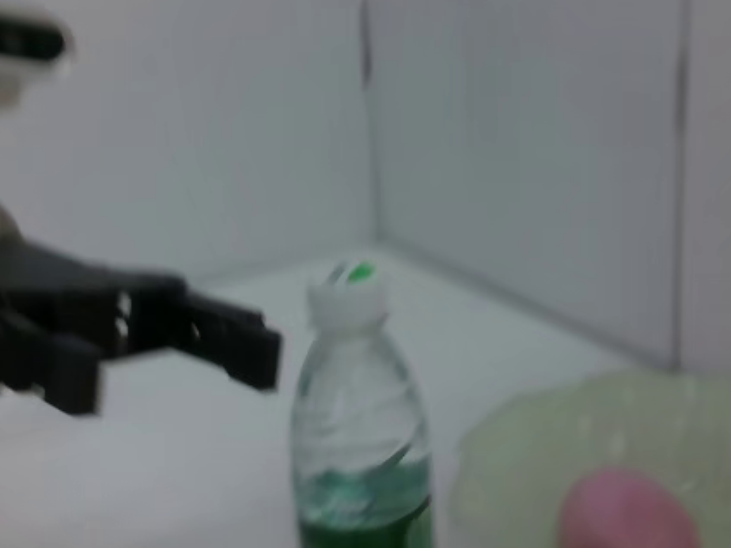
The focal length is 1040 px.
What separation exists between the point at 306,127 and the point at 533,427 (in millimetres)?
515

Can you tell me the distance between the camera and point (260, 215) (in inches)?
39.47

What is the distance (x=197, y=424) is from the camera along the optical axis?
2.297 feet

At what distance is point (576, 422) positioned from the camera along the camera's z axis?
56.7 centimetres

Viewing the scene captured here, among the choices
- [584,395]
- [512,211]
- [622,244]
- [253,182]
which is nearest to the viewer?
[584,395]

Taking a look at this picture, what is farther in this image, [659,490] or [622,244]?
[622,244]

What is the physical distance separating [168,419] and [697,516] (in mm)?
348

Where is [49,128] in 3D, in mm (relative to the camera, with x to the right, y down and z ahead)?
(-267, -123, 890)

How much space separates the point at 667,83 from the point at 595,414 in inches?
8.67

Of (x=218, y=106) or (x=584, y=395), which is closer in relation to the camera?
(x=584, y=395)

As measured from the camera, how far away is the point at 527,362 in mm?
745

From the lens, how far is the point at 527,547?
0.48m

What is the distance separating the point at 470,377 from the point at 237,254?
34.9cm

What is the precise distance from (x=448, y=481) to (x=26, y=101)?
496mm

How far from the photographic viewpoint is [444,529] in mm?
560

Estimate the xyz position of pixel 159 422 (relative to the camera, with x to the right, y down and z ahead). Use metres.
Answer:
(-0.137, 0.099, 0.707)

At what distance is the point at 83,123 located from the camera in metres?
0.90

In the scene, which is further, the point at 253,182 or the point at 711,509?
the point at 253,182

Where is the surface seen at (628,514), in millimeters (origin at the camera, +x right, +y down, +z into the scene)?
(117, 107, 471)

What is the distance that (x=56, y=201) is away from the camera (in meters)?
0.91

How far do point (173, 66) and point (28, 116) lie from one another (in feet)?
0.43

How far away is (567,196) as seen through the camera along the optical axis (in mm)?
766

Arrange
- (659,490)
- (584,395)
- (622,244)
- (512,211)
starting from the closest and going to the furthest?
(659,490) < (584,395) < (622,244) < (512,211)
